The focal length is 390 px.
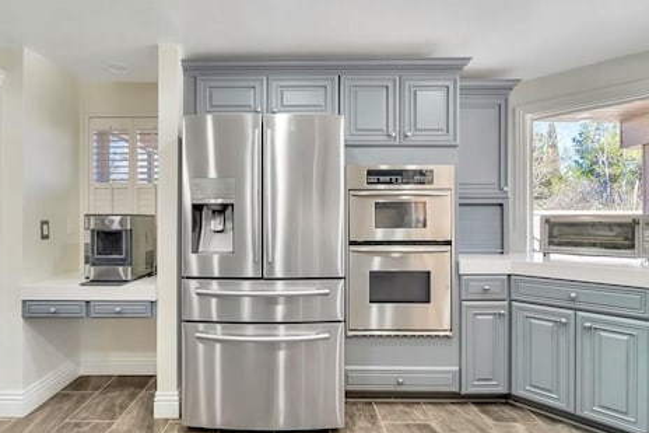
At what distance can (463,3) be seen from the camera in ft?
7.13

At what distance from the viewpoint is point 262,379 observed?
90.1 inches

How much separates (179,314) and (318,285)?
0.94 metres

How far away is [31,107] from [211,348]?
2.07 meters

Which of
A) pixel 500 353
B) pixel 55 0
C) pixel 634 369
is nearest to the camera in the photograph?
pixel 55 0

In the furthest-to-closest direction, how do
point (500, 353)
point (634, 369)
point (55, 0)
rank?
point (500, 353)
point (634, 369)
point (55, 0)

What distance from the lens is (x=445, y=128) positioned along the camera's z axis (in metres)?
2.84

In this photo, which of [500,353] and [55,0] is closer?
[55,0]

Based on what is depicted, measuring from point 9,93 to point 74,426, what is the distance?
2.23 meters

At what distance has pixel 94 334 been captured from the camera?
3136 millimetres

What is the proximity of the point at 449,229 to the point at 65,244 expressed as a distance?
9.64ft

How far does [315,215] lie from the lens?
2.35 m

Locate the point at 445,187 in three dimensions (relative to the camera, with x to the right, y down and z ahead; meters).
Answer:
(0.82, -0.20, 2.77)

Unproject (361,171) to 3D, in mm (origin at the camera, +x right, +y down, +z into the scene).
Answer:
(243, -308, 2711)

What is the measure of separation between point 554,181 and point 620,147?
0.48 metres

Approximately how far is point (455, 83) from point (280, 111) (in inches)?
49.2

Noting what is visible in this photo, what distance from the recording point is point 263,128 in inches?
90.9

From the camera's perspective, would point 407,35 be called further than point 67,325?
No

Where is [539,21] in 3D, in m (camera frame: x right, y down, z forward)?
(1.25, -1.15, 2.42)

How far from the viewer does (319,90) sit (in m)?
2.73

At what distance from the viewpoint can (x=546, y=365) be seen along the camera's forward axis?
265cm

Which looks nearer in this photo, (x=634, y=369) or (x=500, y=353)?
(x=634, y=369)

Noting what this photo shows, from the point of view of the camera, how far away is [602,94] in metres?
3.12
